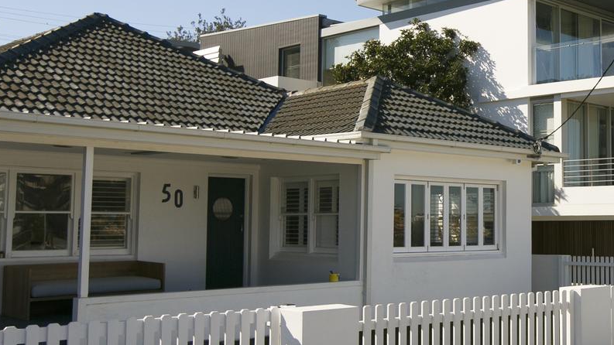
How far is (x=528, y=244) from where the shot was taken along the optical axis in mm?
15550

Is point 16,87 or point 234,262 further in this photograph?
point 234,262

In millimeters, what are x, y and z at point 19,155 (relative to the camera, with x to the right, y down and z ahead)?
(-4258, -256, 13297)

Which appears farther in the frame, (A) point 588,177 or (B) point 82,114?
(A) point 588,177

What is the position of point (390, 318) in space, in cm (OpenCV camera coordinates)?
(75, 130, 773)

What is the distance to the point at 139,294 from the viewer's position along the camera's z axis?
11.2 meters

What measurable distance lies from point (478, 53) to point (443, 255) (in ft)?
30.9

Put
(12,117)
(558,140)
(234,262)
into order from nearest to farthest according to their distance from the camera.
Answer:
(12,117) → (234,262) → (558,140)

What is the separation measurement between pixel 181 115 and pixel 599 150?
11925mm

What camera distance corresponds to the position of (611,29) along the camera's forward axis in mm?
23283

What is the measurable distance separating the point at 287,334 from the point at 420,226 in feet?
24.0

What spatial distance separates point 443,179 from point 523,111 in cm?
771

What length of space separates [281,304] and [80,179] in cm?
398

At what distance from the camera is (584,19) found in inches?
888

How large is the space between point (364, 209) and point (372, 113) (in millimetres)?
1678

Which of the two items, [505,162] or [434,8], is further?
[434,8]

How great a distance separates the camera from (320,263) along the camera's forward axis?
14554 millimetres

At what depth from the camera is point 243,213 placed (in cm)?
1589

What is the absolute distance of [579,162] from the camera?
21.0m

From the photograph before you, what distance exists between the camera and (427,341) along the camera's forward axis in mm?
8048

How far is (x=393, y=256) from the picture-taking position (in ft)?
44.5

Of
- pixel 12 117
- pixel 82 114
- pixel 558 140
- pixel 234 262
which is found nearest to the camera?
pixel 12 117

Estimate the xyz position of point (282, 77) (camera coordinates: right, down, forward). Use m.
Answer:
(-0.75, -2.89, 26.43)
